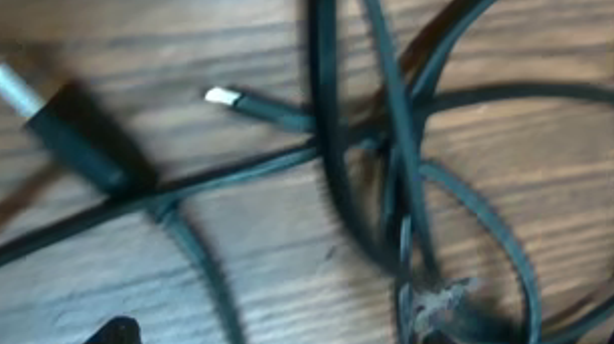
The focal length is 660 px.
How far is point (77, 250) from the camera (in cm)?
15.3
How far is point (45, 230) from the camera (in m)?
0.150
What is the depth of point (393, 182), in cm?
17.0
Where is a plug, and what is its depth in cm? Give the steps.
Pixel: (89, 143)
Edge pixels: (11, 62), (136, 194)
Span in pixels = sqrt((136 - 11)^2 + (194 - 62)^2) = 182 px
Actual span: about 4.0 cm
Depth = focal length * actual span / span in pixels = 660 * 4.0 / 182 = 14.5 cm
